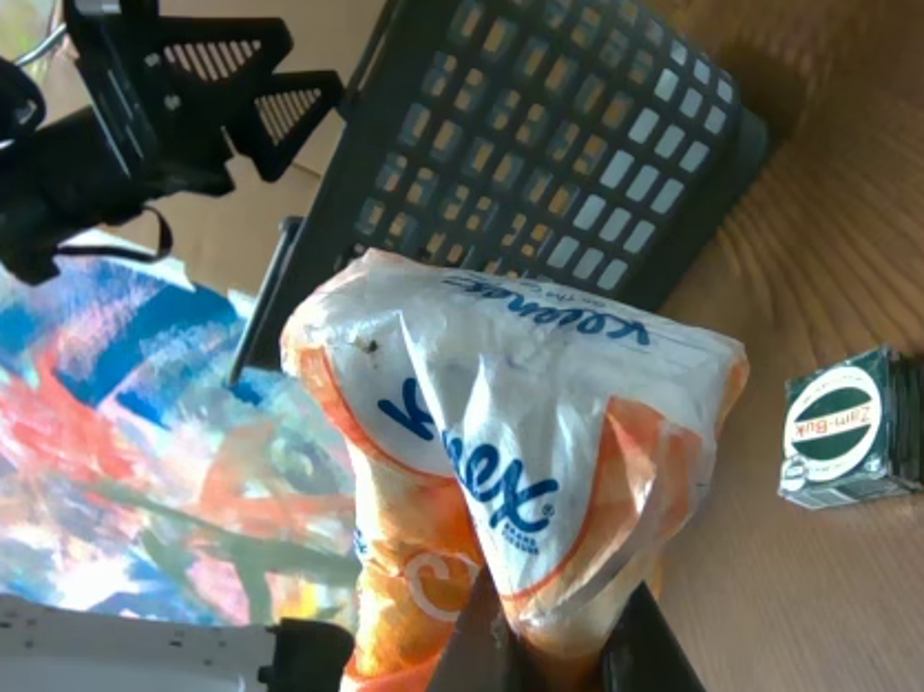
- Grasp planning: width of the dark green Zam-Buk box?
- It measures about 6.2 centimeters.
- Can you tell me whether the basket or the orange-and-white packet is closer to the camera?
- The orange-and-white packet is closer to the camera.
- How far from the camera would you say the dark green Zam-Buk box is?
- It's about 30.9 centimeters away.
